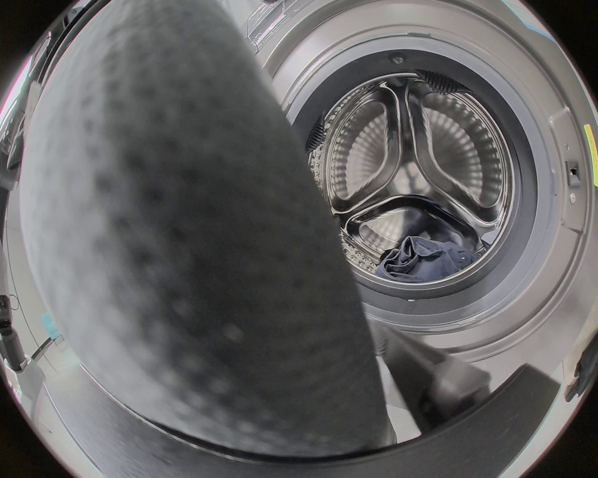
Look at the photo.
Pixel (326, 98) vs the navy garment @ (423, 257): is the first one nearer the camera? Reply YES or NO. YES
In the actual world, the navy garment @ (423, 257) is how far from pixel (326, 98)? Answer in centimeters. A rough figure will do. 30 cm
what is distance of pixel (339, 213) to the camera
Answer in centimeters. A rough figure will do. 52 cm
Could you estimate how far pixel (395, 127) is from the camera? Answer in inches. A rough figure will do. 12 in
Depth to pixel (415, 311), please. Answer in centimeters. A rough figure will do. 17 cm
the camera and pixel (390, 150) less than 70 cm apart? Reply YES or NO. YES
